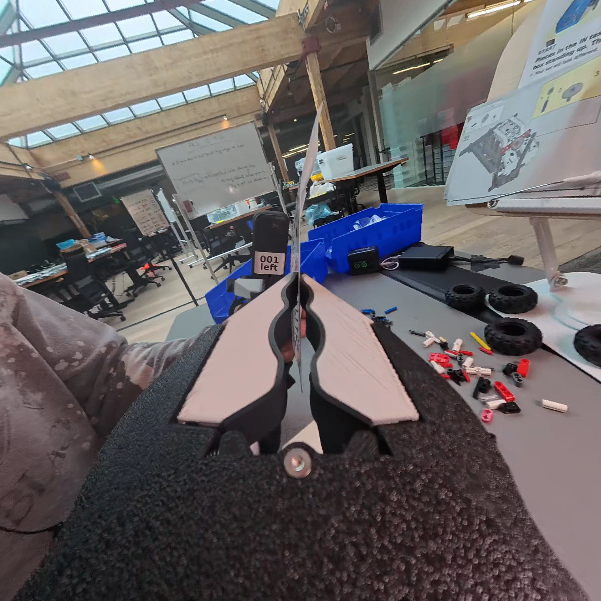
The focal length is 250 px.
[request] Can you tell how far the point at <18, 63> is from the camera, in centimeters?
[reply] 459.2 centimeters.
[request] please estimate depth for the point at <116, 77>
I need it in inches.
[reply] 163.2 inches.
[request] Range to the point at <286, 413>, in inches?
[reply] 13.4 inches.
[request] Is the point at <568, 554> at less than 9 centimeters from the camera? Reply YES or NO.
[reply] NO.
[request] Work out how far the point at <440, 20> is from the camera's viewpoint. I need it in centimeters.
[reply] 372.8 centimeters.
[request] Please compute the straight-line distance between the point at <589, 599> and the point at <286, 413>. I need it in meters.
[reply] 0.270 meters.
